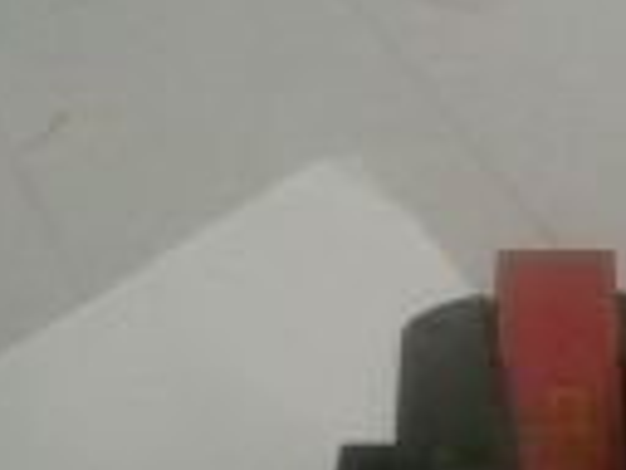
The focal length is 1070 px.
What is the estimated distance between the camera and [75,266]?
0.243 meters

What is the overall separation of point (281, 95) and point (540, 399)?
0.584ft

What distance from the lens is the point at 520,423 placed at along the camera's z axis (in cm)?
9.0

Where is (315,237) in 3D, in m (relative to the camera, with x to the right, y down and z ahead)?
(0.001, 0.001, 0.234)

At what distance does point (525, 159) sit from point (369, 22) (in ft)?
0.193

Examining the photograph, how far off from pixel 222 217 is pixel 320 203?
0.022 m

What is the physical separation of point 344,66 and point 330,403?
9.1 cm

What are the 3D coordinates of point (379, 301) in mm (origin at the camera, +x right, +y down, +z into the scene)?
(14, 14, 222)

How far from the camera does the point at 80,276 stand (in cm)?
24.1

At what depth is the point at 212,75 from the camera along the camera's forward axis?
0.882 feet

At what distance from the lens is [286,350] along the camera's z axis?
21.9 centimetres

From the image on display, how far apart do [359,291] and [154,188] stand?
0.189 ft

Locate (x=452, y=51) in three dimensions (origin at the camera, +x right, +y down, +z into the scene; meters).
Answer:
(0.034, -0.044, 0.260)

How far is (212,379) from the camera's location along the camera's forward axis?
0.218 meters

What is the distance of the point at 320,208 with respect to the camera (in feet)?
0.781

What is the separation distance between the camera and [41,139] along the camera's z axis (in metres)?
0.266

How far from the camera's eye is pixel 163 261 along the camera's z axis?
0.778ft
